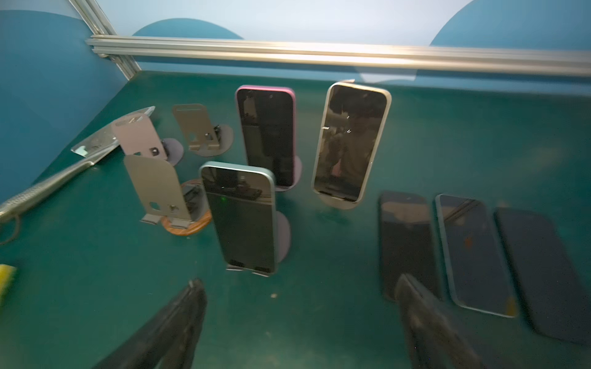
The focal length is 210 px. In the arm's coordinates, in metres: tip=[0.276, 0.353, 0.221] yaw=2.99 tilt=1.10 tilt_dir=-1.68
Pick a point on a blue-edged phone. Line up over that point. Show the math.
Blue-edged phone: at (243, 217)
Spot straight below the gripper: (307, 315)
Offset right in the picture ≈ -0.060 m
Offset up in the picture ≈ 0.074 m
Picture right, in the arm's axes = (cos(yaw), sin(yaw)) = (cos(2.99), sin(2.99)) = (-0.989, 0.151)
Picture up, in the arm's axes = (-sin(yaw), cos(yaw)) = (-0.151, -0.989)
Move = offset right * picture right + offset up * picture up = -0.060 * (-0.989, 0.151) + 0.074 * (-0.151, -0.989) = (0.048, -0.082) m
Target = tip + move = (0.276, 0.353) + (0.048, -0.082) = (0.324, 0.271) m
Distance to move = sqrt(0.048^2 + (-0.082)^2) = 0.095 m
Already lined up (within 0.02 m)? 0.095 >= 0.02, so no
